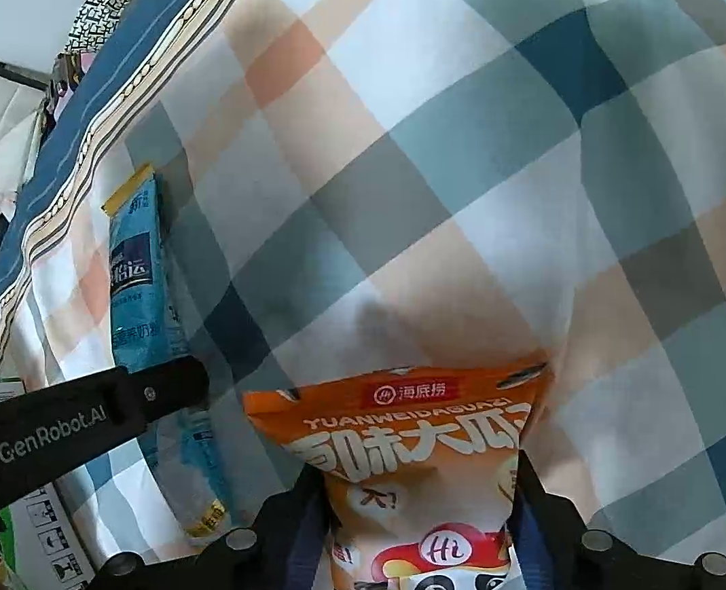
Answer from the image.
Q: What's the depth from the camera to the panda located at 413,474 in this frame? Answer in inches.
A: 3.3
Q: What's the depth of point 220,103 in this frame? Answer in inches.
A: 5.8
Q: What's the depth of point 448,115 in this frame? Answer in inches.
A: 4.2
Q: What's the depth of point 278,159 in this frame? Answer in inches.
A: 5.2
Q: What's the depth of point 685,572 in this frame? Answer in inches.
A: 2.0
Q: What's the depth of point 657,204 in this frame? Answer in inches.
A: 3.7
